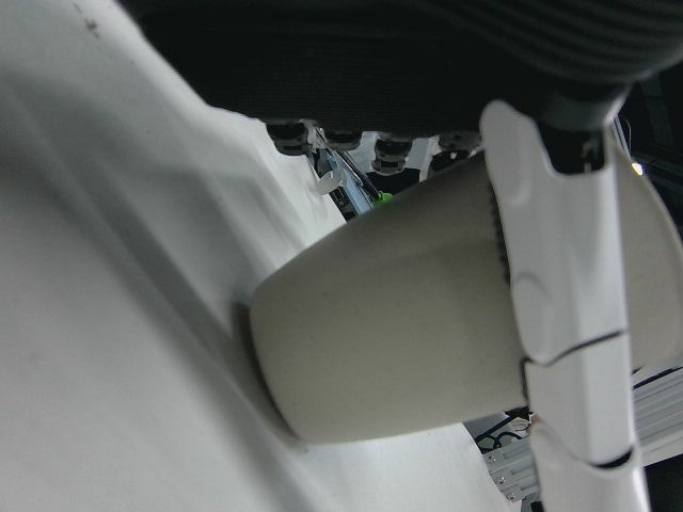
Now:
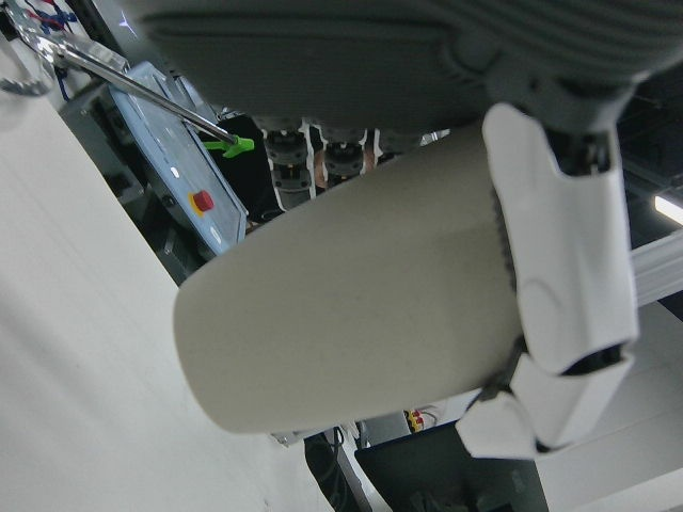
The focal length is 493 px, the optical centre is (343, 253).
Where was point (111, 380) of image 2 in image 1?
[439, 443]
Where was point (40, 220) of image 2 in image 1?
hidden
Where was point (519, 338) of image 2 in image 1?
on the gripper
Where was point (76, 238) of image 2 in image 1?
hidden
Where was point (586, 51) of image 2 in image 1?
on the gripper
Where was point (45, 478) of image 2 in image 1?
out of view
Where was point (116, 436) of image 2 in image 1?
[462, 498]
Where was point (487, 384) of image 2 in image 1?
on the gripper
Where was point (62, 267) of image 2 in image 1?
hidden
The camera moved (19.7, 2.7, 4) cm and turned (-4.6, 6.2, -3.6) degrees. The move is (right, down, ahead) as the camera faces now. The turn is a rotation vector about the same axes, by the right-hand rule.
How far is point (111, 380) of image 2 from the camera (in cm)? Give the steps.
Same point in image 1: (439, 443)
Lens distortion: small
Corrected for the turn = (439, 443) rotated by (4.6, -6.2, 3.6) degrees = (372, 400)
Parallax in x = 372 - 111 = 261 px
Pixels from centre = 372 - 343 = 29 px
Depth = (focal length × move right - pixels from centre × move ahead) / parallax = (493 × 19.7 - 29 × 4) / 261 = (9712.1 - 116) / 261 = 9596.1 / 261 = 36.8 cm
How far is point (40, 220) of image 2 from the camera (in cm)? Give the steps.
Same point in image 1: hidden, so can't triangulate
Depth ≈ 36.3 cm
